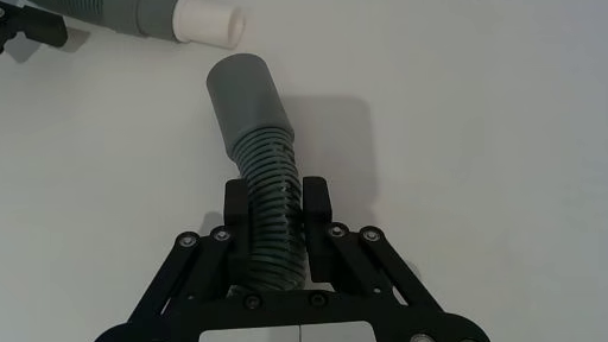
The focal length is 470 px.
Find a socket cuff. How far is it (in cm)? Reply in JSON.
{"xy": [246, 96], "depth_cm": 18.0}
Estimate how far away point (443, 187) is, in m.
0.171
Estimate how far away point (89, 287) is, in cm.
17.2
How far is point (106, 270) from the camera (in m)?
0.174
